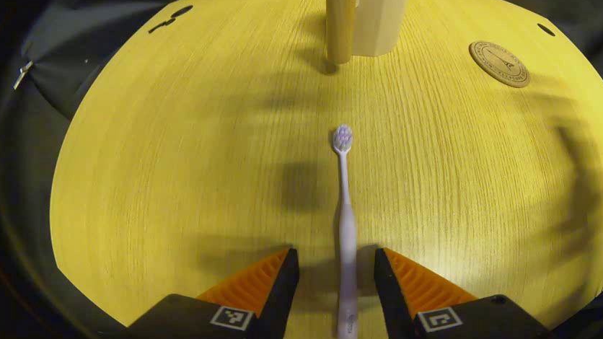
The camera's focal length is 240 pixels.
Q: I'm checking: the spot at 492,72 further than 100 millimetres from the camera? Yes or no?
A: yes
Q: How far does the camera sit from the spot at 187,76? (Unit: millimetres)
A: approx. 225 millimetres
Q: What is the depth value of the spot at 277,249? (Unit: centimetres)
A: approx. 14.6 centimetres
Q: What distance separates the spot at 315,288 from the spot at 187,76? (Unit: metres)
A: approx. 0.267 metres
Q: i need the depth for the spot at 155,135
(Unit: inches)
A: approx. 7.8 inches
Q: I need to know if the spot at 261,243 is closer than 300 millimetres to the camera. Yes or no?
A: yes
